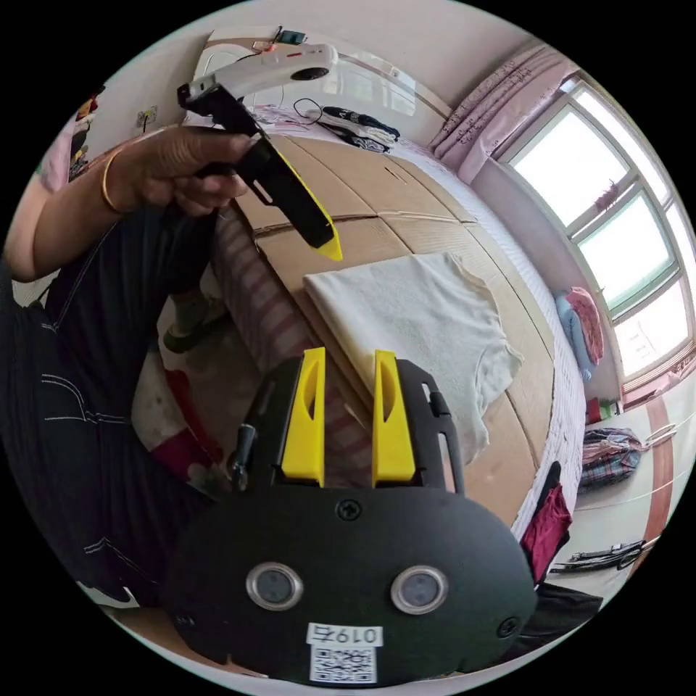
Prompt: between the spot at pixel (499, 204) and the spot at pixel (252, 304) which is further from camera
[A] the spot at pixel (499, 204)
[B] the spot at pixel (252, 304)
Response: A

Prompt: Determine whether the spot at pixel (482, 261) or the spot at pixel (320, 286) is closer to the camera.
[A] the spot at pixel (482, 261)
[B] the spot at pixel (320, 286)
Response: B

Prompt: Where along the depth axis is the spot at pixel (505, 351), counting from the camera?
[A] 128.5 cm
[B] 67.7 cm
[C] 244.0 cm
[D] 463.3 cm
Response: B

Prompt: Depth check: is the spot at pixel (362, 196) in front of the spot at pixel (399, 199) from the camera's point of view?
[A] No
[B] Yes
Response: B

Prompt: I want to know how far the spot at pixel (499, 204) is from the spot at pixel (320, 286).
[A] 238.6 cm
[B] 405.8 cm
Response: B

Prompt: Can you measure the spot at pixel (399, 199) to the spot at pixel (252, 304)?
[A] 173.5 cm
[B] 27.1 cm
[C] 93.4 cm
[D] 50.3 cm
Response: C

